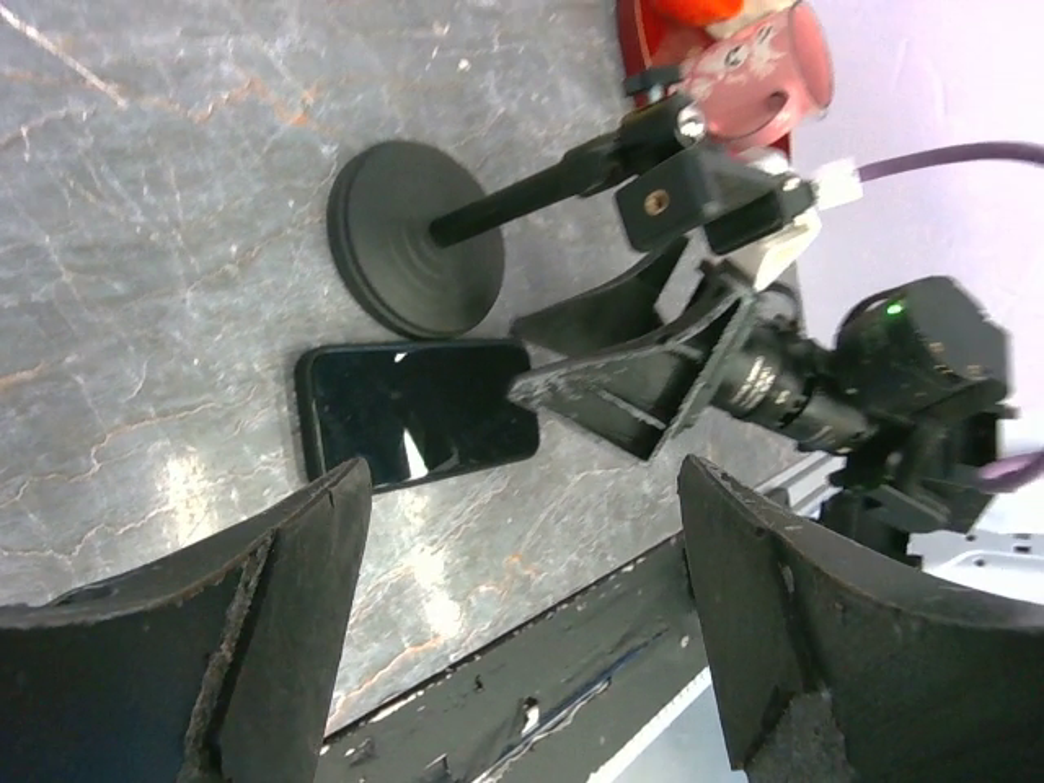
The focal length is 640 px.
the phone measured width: 73 mm
